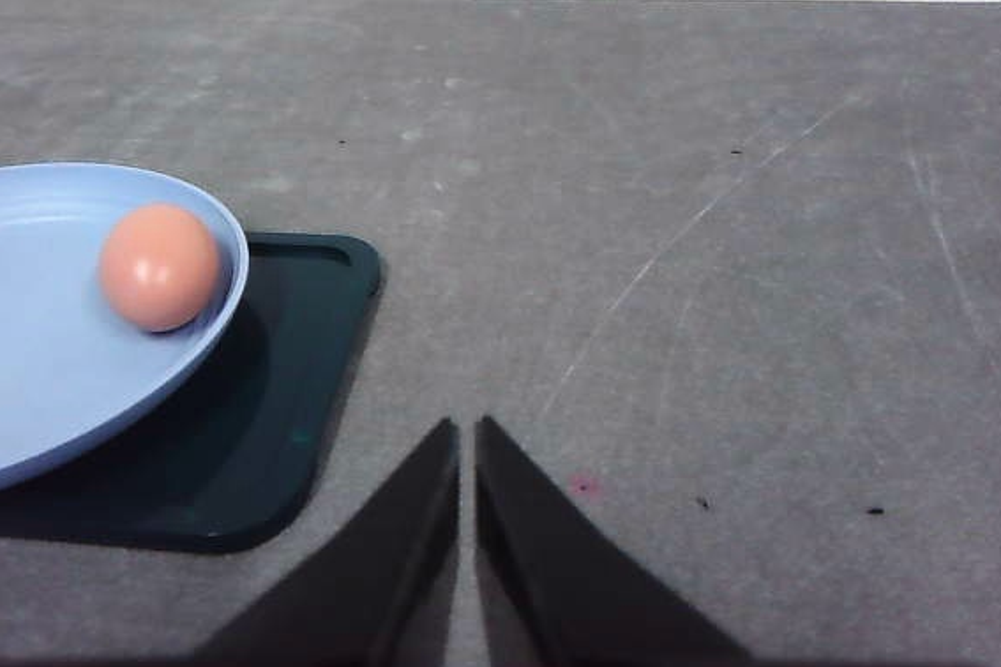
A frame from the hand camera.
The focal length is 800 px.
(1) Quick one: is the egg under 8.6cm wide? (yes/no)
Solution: yes
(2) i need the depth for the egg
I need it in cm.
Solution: around 29.4cm
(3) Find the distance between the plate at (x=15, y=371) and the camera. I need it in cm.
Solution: around 29.4cm
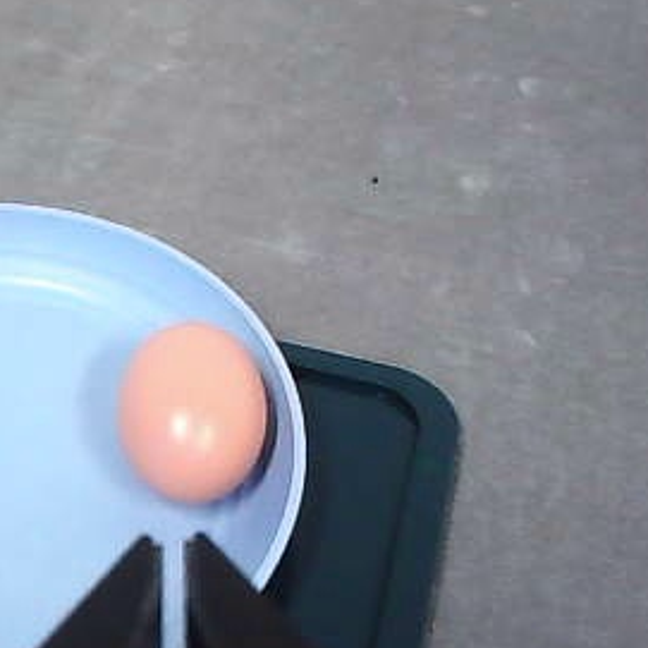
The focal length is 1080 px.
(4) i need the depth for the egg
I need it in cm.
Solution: around 29.5cm
